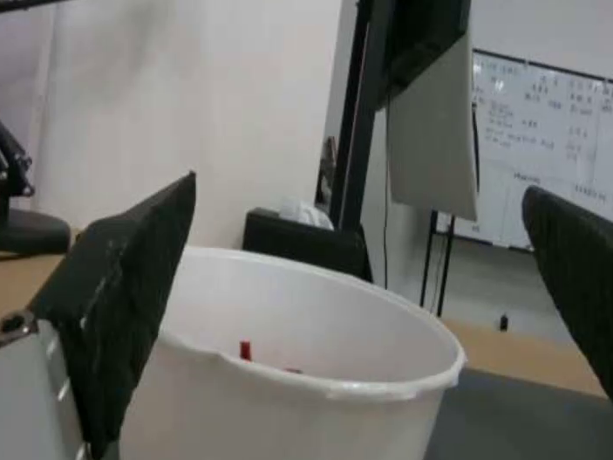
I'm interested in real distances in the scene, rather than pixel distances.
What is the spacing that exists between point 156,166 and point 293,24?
336 mm

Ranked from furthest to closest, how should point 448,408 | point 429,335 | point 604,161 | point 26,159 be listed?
point 604,161, point 26,159, point 448,408, point 429,335

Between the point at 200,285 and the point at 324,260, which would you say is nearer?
the point at 200,285

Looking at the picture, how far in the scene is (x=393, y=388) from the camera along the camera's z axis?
0.20m

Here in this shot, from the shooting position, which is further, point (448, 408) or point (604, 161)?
point (604, 161)

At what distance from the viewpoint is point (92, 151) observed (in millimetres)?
828

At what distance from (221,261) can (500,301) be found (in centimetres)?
309.3

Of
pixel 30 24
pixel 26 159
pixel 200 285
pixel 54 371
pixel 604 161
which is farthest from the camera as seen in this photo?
pixel 604 161

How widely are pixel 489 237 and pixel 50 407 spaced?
3046 mm

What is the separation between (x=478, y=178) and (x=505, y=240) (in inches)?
46.32

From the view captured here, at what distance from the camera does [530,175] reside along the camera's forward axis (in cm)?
275.4

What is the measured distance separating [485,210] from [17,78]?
2.69m

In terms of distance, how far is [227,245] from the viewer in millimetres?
840

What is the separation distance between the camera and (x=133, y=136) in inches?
32.54

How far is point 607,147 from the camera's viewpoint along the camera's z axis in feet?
8.93

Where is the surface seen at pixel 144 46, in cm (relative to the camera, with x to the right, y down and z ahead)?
(-31.2, -26.6, 81.4)

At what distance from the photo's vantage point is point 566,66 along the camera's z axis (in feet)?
8.99

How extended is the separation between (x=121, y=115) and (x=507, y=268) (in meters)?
2.89

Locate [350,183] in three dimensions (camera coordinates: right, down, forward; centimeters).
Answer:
(10.2, -8.1, 96.1)

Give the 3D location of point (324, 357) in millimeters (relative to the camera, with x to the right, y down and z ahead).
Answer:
(17, 85, 383)

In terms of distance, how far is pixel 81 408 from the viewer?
81mm

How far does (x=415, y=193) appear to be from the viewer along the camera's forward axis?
2020 millimetres

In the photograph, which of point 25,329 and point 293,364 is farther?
point 293,364
